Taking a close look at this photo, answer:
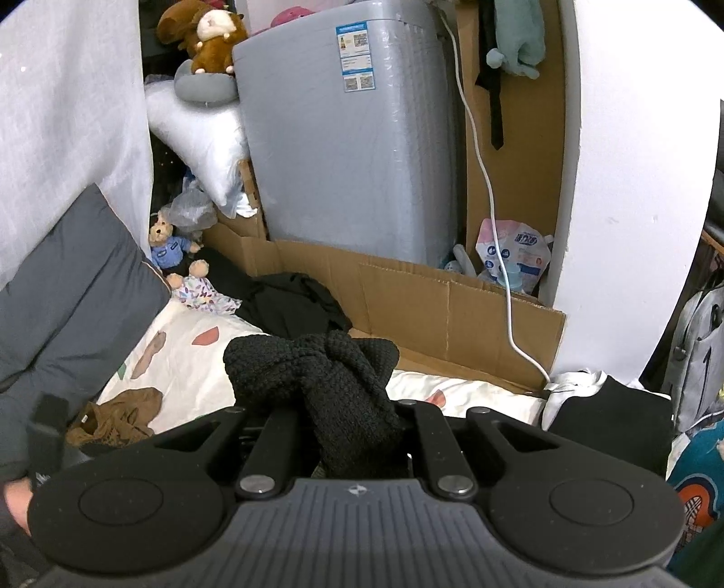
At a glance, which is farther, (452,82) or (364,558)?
(452,82)

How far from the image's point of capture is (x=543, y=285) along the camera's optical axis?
0.761 meters

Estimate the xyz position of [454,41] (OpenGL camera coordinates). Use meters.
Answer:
(0.211, 0.608, -0.579)

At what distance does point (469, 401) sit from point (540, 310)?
0.723 feet

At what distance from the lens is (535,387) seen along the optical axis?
0.620 meters

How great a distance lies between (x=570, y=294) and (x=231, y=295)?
88.9 centimetres

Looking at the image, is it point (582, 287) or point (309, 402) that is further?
point (582, 287)

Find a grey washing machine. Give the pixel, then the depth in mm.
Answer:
(353, 149), 638 mm

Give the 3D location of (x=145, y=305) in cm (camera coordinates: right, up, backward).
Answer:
(-59.5, 0.2, -79.5)

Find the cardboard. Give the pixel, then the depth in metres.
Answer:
(434,312), 0.683 metres

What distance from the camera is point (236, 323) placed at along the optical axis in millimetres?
850

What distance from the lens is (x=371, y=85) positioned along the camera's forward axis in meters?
0.532

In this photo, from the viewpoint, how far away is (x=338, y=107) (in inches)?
23.21

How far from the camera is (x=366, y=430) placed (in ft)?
0.297

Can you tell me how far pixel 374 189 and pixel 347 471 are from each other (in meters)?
0.653

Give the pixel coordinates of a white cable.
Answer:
(489,189)

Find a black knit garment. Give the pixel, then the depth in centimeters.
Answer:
[317,375], 9.5 centimeters

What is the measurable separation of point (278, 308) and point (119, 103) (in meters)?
0.779

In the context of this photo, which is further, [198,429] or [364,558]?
[198,429]

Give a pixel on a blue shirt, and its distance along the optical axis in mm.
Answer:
[169,244], 929 mm

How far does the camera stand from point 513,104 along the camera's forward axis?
23.70 inches

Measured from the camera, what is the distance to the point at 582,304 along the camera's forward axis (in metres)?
0.483

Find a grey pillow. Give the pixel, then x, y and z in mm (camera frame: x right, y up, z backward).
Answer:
(76, 289), at (-726, 43, -631)
